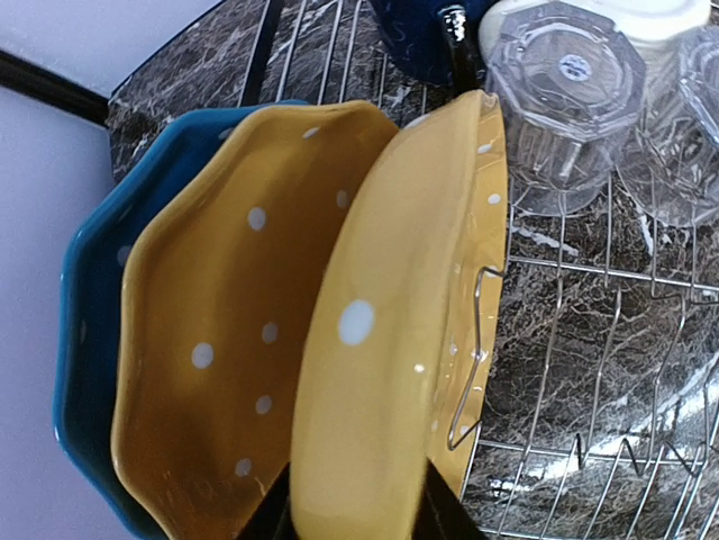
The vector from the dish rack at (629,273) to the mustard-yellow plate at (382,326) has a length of 215 mm.
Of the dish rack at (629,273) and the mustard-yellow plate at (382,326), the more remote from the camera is the dish rack.
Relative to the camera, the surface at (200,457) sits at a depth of 105 mm.
